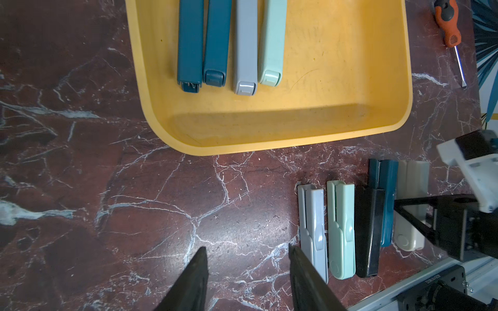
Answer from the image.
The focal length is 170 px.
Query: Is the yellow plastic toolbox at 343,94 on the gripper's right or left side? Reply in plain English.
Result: Relative to the end effector, the yellow plastic toolbox at 343,94 falls on the right.
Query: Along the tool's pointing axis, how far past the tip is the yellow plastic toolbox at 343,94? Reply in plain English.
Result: In the gripper's forward direction, the gap from the tips to the yellow plastic toolbox at 343,94 measures 25.2cm.
